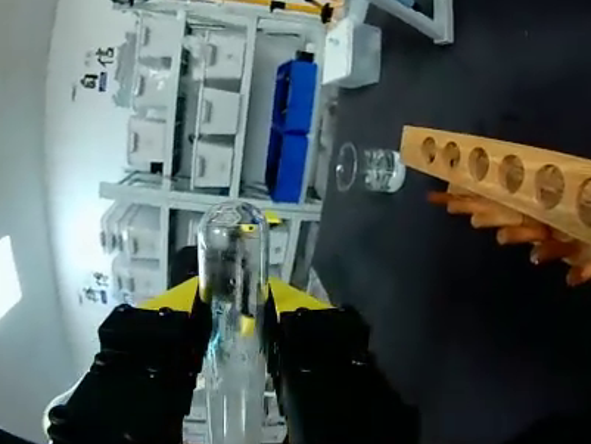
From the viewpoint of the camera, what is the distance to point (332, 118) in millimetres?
2103

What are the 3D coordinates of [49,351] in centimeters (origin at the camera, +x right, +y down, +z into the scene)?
(-240.0, 151.6, 227.9)

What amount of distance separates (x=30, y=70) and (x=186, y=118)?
137.6 cm

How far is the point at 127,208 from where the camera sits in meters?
1.947

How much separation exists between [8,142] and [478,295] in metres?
2.581

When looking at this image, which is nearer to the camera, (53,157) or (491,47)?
(491,47)

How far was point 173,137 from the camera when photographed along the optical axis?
1.659m

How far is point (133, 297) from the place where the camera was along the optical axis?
2018 millimetres

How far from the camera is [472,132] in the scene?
276 millimetres

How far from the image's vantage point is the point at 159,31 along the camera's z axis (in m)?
1.414

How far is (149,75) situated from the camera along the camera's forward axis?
153.1 centimetres

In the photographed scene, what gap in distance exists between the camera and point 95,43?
68.68 inches

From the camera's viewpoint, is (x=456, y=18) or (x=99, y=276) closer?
(x=456, y=18)

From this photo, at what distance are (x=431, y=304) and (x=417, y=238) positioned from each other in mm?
87

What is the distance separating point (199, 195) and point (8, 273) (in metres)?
1.696

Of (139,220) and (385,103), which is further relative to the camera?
(139,220)

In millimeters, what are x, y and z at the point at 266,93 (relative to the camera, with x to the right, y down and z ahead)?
(-204, -958, 2188)

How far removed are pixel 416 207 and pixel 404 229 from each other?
38mm

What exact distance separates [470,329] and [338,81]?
447mm

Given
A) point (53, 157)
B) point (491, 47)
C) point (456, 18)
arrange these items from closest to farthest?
point (491, 47), point (456, 18), point (53, 157)

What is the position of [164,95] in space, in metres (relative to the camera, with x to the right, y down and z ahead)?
(-0.760, -0.737, 1.596)

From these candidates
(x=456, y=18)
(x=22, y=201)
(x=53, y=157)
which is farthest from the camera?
(x=53, y=157)

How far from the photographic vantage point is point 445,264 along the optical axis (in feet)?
1.039
